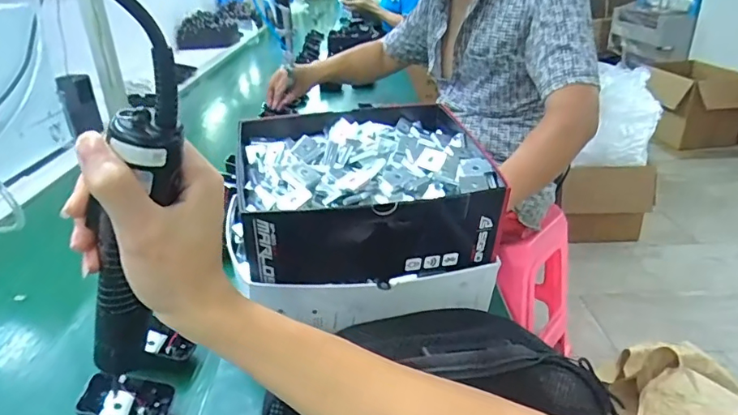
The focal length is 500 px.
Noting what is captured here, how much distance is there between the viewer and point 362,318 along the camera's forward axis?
0.47 m

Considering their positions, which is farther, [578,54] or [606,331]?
[606,331]

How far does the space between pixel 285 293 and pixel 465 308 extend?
181 mm

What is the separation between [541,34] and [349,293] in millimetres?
681

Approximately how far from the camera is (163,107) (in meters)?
0.26

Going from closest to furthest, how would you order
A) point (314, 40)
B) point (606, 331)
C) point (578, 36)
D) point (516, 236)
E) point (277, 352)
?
point (277, 352) < point (578, 36) < point (516, 236) < point (606, 331) < point (314, 40)

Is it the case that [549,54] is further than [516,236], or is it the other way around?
[516,236]

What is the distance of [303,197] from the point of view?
17.35 inches

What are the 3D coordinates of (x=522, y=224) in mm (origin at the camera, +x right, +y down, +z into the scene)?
(352, 38, 1153)

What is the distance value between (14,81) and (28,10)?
12.5cm

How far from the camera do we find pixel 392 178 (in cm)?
44.5

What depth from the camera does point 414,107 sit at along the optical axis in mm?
589

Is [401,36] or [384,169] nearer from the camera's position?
[384,169]

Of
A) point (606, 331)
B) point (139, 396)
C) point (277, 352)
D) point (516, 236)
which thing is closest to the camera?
point (277, 352)

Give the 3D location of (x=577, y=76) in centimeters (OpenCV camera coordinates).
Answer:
(35.8, -22.6, 86.8)

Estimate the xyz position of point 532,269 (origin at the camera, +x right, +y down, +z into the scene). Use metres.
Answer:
(0.401, 0.152, 1.236)

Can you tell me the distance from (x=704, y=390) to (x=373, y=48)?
1.12 metres

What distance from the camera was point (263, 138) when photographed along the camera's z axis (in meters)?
0.56

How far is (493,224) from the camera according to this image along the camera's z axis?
46.6 centimetres

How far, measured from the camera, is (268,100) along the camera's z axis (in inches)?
49.08

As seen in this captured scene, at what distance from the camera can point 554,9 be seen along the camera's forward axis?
876 mm

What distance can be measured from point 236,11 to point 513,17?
208.3cm

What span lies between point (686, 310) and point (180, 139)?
191.6 centimetres
